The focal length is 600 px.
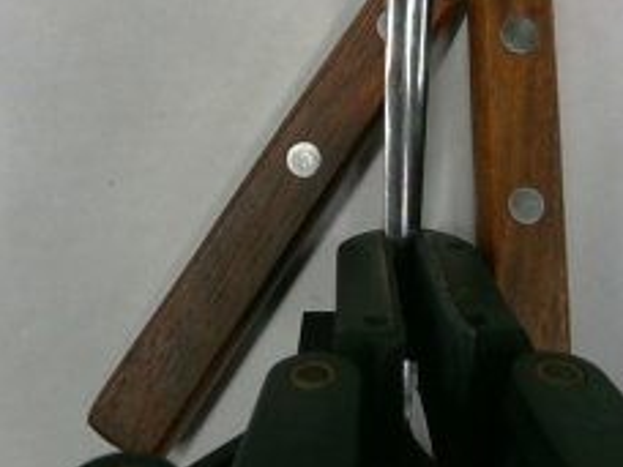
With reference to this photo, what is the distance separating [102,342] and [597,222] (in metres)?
0.096

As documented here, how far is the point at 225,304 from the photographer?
10.6cm

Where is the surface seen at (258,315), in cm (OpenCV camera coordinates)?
(-1.0, 1.5, 11.2)

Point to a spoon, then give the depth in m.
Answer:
[403, 72], 0.097 m

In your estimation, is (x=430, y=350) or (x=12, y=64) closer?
(x=430, y=350)

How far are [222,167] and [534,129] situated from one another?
5.6 centimetres

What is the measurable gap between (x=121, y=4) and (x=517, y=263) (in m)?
0.086

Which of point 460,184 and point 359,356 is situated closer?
point 359,356

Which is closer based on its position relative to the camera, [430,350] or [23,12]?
[430,350]

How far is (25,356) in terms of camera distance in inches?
4.66

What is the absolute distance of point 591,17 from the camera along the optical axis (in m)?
0.103

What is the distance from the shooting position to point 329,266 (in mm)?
109

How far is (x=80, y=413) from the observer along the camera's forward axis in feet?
0.386

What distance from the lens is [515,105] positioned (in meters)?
0.097

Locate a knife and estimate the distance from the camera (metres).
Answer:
(515,157), 0.097 metres

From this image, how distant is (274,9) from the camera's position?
11.0 centimetres

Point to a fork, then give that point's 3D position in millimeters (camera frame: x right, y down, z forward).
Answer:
(250, 238), at (-11, 1, 105)

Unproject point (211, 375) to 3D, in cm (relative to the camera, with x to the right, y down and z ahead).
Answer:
(-1.8, 2.6, 10.8)

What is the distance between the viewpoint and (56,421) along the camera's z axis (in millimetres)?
118
